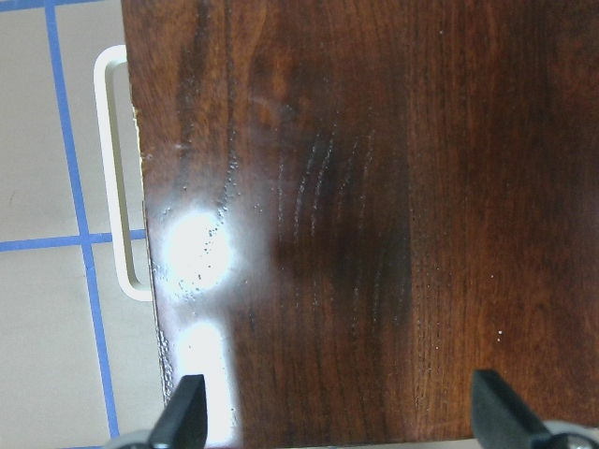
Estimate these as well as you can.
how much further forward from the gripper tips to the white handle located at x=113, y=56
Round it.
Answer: 13 cm
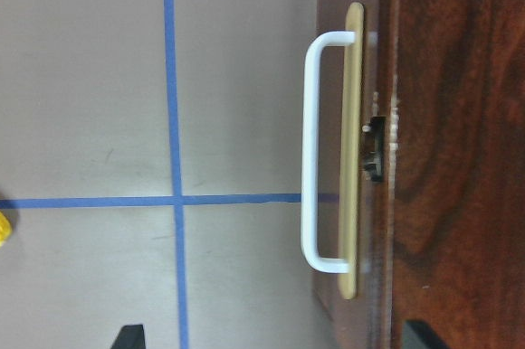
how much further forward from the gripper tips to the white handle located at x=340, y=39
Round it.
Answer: 14 cm
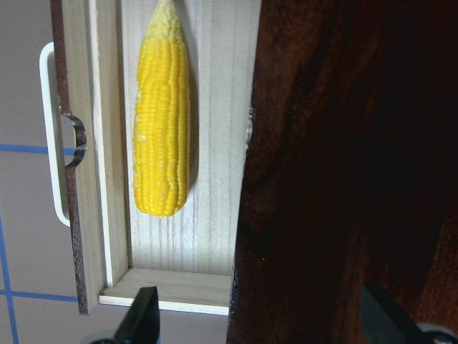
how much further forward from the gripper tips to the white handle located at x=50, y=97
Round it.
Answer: 14 cm
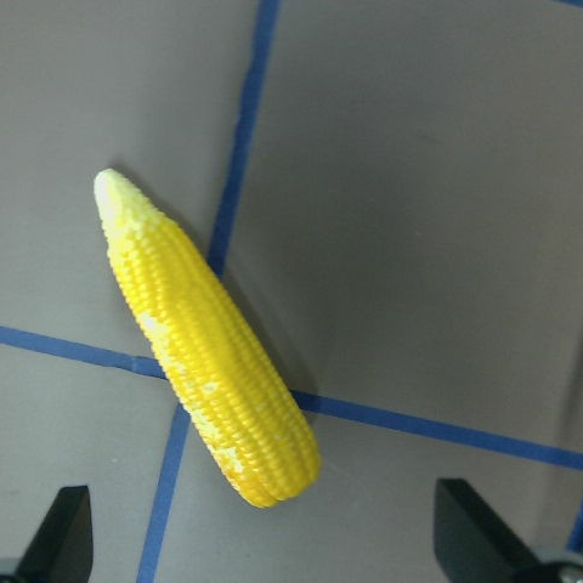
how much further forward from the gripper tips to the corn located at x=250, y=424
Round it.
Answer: 11 cm
